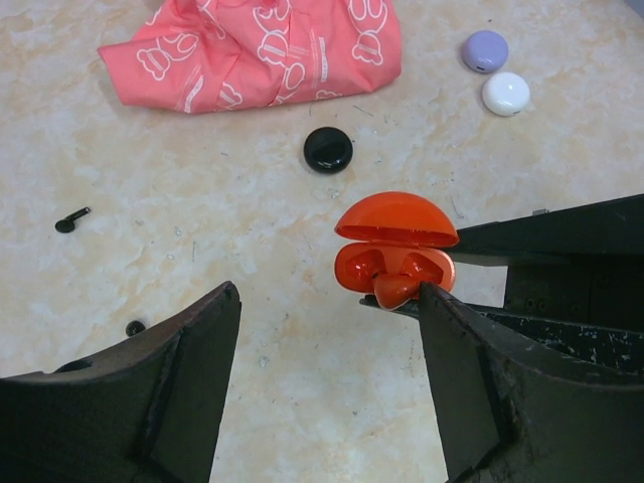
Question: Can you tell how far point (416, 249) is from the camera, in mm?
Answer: about 154mm

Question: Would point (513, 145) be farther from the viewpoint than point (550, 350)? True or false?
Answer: true

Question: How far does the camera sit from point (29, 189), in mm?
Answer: about 375mm

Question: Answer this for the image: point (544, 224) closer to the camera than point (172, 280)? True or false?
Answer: true

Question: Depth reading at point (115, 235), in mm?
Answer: about 367mm

